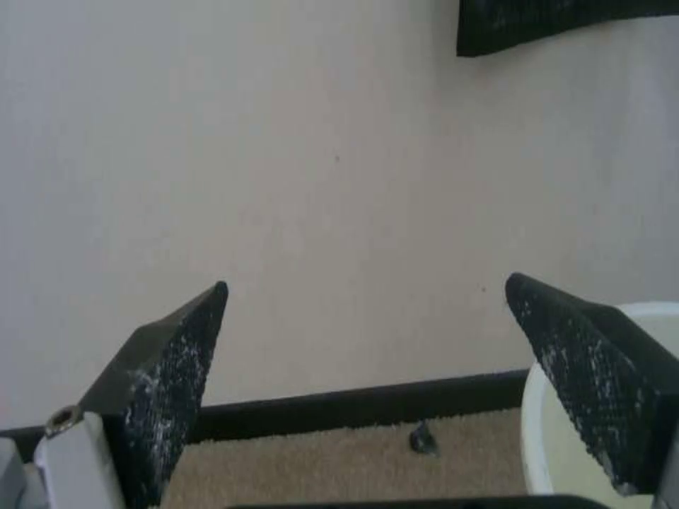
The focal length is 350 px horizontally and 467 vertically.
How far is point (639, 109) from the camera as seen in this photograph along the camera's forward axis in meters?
0.396

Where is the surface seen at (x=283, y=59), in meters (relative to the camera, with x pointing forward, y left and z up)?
(0.372, 0.059, 0.164)

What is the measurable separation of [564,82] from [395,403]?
1.290ft

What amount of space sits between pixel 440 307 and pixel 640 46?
0.315m

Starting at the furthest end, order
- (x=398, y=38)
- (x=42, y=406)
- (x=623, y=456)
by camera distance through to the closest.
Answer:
1. (x=42, y=406)
2. (x=398, y=38)
3. (x=623, y=456)

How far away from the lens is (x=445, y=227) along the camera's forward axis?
447mm

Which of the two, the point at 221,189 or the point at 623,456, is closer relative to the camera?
the point at 623,456

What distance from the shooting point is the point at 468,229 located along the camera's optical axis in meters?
0.448

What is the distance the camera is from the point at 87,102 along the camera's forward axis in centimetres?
38.5

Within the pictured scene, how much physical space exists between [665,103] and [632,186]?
7.6 cm

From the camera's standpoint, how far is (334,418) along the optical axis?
1.816 ft

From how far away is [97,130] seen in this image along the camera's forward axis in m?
0.396

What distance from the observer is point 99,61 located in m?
0.369

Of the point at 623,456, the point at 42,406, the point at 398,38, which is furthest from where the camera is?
the point at 42,406

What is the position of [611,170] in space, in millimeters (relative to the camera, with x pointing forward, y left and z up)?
(421, -337, 85)

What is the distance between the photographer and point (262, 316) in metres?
0.492

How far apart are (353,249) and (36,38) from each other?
0.389 meters

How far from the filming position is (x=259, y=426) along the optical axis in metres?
0.563

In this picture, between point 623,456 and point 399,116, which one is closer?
point 623,456

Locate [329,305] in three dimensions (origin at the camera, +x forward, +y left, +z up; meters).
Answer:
(0.486, 0.012, -0.047)

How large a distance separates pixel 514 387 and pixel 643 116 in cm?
31.9

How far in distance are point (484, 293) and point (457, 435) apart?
0.584 ft
